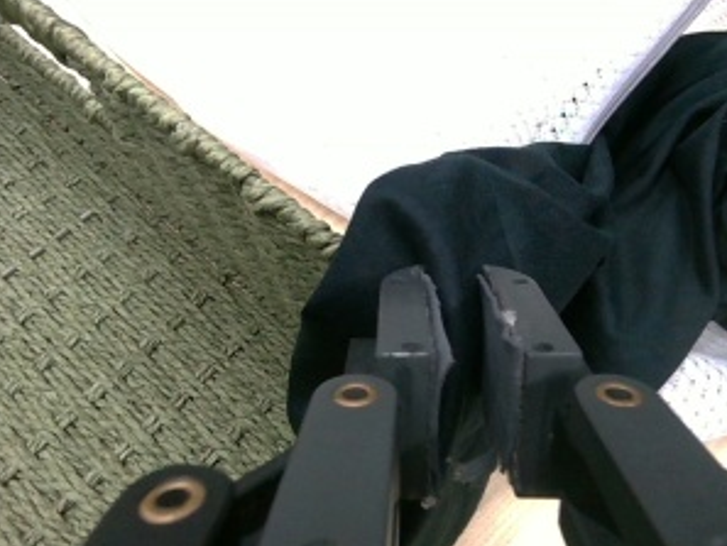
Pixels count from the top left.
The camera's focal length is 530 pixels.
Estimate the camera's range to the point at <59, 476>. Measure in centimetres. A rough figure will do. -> About 20 cm
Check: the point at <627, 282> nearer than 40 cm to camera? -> Yes
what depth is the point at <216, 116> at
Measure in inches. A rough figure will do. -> About 11 in
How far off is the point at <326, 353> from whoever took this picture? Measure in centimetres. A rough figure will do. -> About 11 cm
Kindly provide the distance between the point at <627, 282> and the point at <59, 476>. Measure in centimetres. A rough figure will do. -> About 22 cm
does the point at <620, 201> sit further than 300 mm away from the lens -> No
